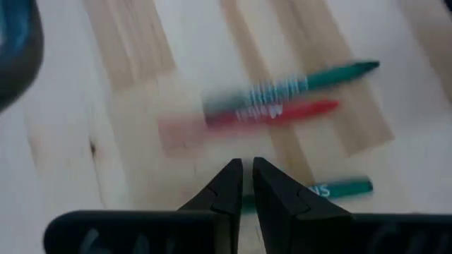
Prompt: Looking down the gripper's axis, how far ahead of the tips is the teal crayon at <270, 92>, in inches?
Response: 0.8 inches

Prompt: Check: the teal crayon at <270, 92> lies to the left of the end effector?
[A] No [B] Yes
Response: [A] No

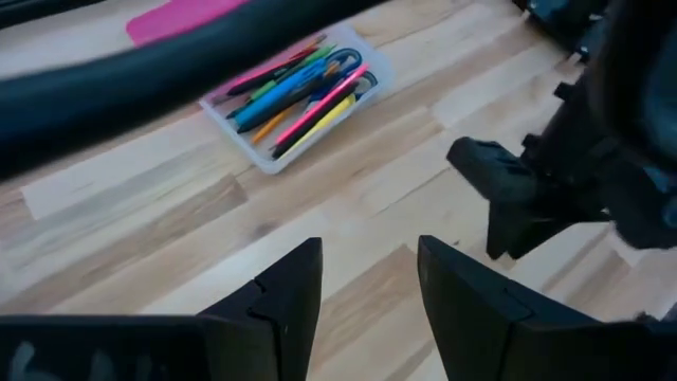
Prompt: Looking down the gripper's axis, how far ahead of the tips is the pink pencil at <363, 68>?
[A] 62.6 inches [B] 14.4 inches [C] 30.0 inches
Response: [B] 14.4 inches

